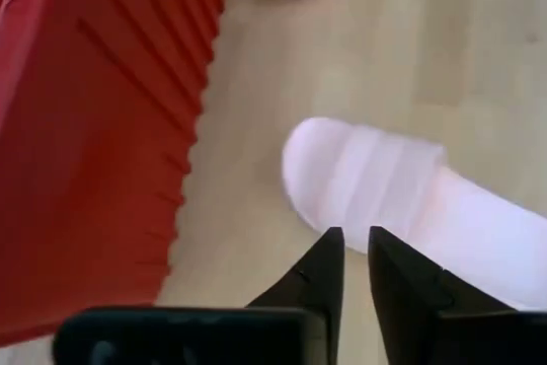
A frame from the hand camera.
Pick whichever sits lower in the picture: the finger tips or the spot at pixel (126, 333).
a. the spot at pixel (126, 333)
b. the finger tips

a.

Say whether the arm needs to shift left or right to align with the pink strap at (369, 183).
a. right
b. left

a.

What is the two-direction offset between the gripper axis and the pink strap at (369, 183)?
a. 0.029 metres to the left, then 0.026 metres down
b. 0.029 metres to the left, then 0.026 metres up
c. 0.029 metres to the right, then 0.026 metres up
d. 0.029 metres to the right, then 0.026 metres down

d.

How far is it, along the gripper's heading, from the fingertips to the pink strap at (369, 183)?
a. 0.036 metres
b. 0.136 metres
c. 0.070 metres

b.

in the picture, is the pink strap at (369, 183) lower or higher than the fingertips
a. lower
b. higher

b.

